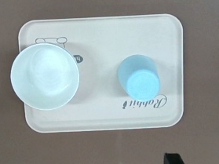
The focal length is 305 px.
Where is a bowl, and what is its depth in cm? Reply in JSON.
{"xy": [45, 77], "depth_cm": 56.9}
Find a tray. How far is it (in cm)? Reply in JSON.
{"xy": [99, 30], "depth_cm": 57.0}
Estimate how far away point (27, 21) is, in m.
0.569
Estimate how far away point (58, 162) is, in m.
0.611
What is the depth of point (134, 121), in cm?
59.5
